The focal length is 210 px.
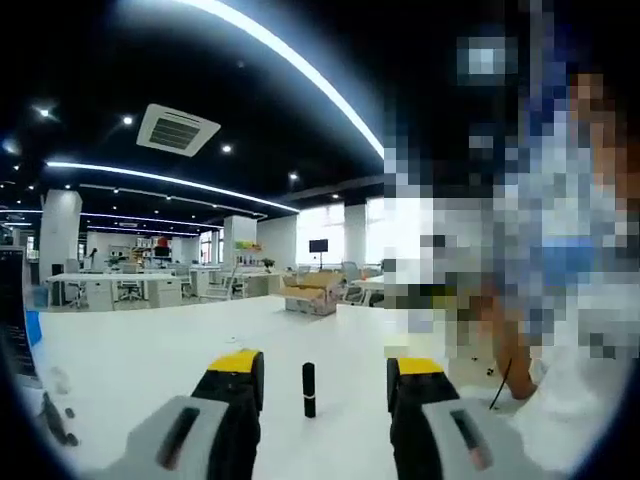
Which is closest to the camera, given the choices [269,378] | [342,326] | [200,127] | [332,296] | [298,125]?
[269,378]

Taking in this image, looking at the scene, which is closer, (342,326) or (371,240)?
(342,326)

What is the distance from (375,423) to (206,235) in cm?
799.6

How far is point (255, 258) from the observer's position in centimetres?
559.2

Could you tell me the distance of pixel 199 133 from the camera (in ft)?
6.535

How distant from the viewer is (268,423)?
25.1 centimetres

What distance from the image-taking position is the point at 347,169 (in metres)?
4.558

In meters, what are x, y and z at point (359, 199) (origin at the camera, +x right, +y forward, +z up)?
(1.046, 6.192, 1.596)

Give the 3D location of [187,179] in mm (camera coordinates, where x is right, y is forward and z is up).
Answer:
(-3173, 3908, 1681)

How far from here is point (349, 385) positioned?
0.383 meters

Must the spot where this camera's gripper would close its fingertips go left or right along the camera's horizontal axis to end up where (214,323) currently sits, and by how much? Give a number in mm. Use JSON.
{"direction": "left", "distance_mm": 467}

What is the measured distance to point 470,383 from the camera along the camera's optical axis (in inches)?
11.84

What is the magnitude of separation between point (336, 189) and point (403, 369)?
554.6 cm

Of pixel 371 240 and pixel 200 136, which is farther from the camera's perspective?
pixel 371 240

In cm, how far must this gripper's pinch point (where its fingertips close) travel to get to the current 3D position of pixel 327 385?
35.1

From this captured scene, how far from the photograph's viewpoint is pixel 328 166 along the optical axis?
4.381 metres

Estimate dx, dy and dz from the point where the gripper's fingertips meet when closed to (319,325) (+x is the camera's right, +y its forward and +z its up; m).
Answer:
(-0.020, 0.709, -0.251)

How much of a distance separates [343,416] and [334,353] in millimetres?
276

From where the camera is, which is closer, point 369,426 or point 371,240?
point 369,426

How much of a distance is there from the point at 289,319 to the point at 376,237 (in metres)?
5.114

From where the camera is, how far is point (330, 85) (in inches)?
62.88

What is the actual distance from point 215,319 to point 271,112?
281.0 centimetres

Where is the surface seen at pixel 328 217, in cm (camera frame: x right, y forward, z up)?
(11.4, 670.0, 111.3)

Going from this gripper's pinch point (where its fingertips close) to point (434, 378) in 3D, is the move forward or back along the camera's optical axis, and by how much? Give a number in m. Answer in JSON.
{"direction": "back", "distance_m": 0.041}

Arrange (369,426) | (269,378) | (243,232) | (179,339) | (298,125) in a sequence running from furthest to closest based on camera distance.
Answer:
(243,232)
(298,125)
(179,339)
(269,378)
(369,426)

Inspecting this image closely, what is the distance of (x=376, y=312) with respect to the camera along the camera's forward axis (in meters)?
1.016

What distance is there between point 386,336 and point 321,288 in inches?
16.89
